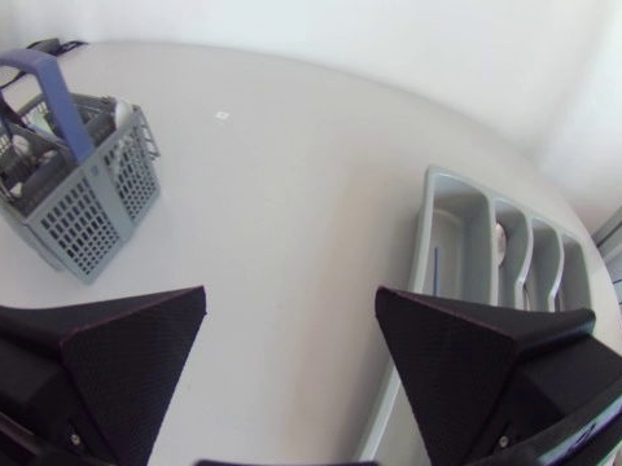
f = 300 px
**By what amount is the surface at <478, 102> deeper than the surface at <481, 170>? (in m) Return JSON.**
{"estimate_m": 0.083}

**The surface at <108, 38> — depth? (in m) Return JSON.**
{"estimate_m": 0.603}

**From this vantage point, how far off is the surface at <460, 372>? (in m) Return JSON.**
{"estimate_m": 0.058}

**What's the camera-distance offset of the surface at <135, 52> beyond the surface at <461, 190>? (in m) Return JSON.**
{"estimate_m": 0.234}

